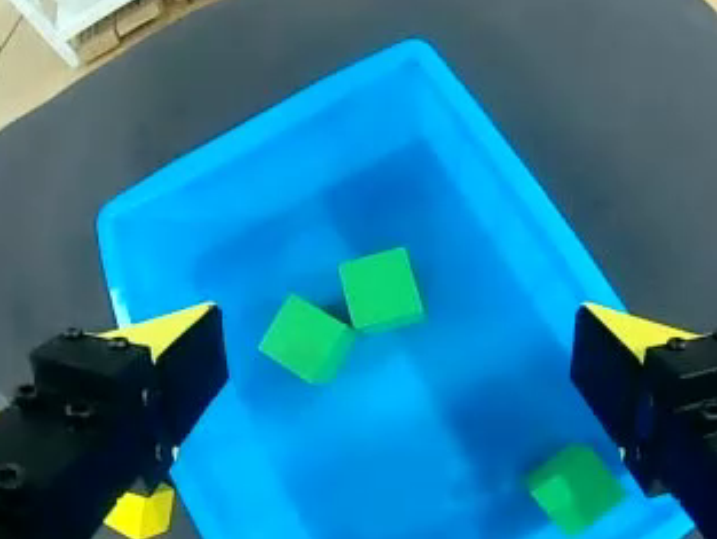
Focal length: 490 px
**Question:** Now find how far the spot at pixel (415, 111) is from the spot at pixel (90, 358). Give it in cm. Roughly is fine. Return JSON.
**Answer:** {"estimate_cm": 19}

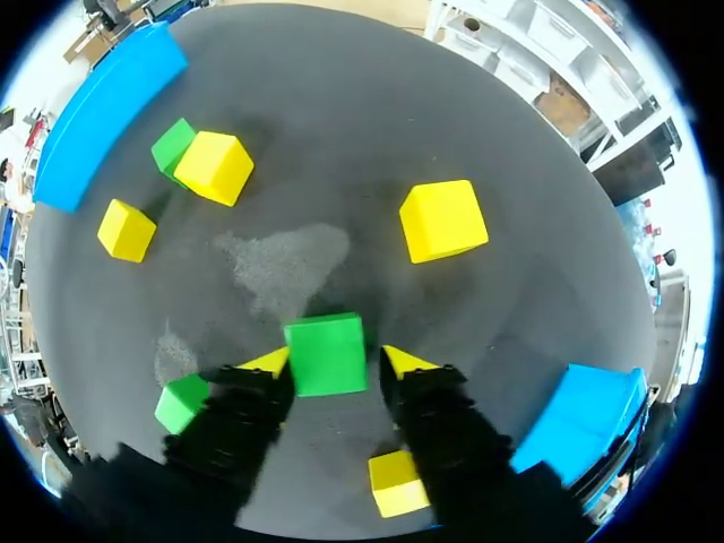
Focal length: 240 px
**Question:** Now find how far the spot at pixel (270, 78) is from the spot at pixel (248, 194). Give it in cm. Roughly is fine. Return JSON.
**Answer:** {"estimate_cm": 11}

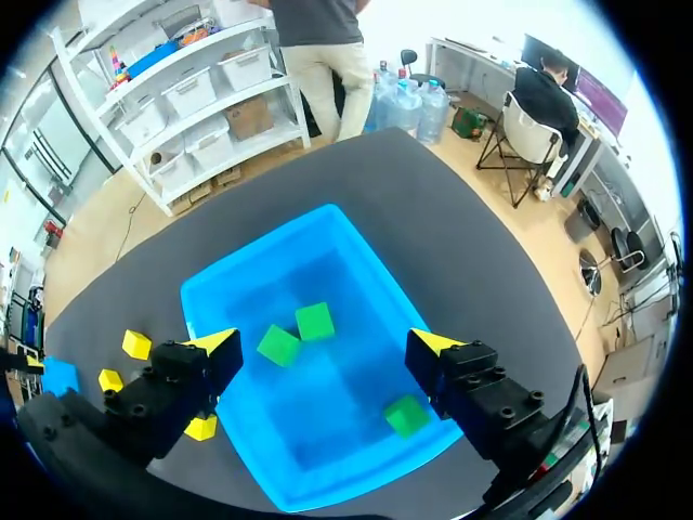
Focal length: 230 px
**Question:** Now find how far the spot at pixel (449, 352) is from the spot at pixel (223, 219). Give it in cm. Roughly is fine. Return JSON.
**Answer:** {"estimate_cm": 33}

